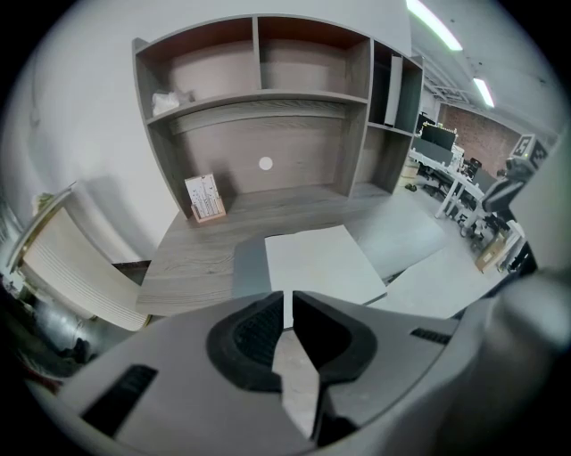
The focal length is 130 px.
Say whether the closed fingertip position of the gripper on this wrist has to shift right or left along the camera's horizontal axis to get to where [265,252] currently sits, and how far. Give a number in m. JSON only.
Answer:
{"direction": "left", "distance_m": 0.060}

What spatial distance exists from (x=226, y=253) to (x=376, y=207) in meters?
0.53

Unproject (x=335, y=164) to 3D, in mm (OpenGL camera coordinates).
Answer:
(206, 272, -529)

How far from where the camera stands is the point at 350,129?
1.263 feet

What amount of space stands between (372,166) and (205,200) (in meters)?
0.73

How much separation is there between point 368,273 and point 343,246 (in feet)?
0.30

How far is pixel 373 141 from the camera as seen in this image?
473 mm

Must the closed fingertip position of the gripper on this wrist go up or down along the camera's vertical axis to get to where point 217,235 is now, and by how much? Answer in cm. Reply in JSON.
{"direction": "up", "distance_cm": 2.9}

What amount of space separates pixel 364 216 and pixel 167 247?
2.093 ft

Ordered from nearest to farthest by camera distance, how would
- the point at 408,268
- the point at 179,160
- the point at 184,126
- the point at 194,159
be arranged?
the point at 408,268, the point at 184,126, the point at 179,160, the point at 194,159

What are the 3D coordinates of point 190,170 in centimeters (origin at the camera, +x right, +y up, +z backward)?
(-36.1, 21.3, -41.8)

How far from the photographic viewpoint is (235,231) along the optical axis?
0.38 m

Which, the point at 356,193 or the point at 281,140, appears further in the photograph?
the point at 356,193

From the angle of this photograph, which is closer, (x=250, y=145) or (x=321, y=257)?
(x=321, y=257)

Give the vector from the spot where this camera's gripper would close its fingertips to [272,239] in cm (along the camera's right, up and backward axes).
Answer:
(-4.6, 2.2, -24.1)

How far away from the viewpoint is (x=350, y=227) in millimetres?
377

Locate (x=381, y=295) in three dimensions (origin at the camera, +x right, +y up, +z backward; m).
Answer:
(0.194, -0.140, -0.225)

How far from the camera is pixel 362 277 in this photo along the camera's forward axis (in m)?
0.26

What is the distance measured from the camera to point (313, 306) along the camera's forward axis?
0.08 meters

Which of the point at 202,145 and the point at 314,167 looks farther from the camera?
the point at 314,167

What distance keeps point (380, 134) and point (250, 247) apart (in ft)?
2.29

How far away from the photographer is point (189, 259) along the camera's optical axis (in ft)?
0.99

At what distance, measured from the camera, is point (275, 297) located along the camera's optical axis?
0.309 feet

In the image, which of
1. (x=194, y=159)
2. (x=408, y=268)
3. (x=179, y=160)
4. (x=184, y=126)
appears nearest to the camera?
(x=408, y=268)

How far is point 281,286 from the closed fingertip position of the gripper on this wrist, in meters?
0.16

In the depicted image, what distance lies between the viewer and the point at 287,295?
24.2cm

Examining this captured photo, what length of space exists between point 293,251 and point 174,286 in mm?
301
